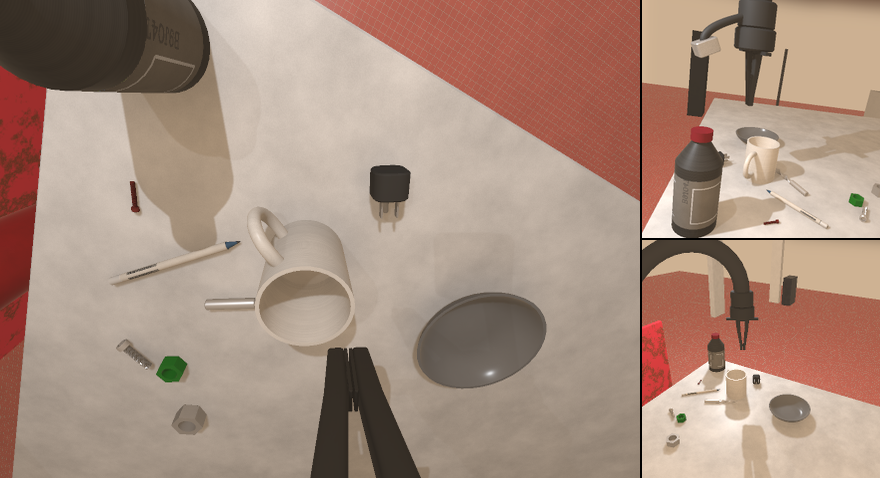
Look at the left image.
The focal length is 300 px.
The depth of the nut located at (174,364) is 320 millimetres.
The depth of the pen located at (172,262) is 270 millimetres.
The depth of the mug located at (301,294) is 275 millimetres.
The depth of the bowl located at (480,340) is 330 millimetres.
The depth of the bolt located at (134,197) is 245 millimetres.
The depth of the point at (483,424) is 406 millimetres.
